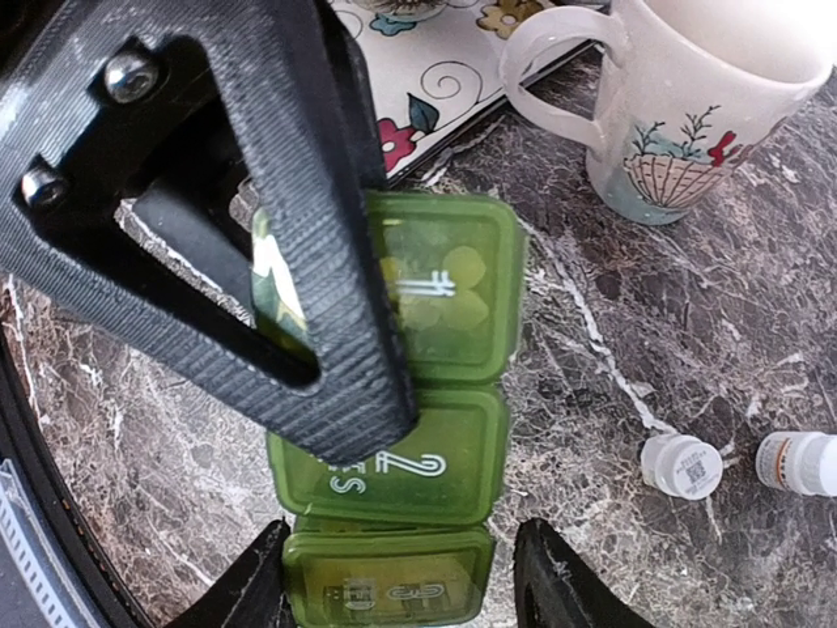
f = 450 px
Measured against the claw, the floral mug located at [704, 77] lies right.
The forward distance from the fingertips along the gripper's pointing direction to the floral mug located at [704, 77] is 7 cm.
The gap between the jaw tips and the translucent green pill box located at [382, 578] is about 2 cm.
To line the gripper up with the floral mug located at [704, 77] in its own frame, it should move 10 cm to the right and 11 cm up.
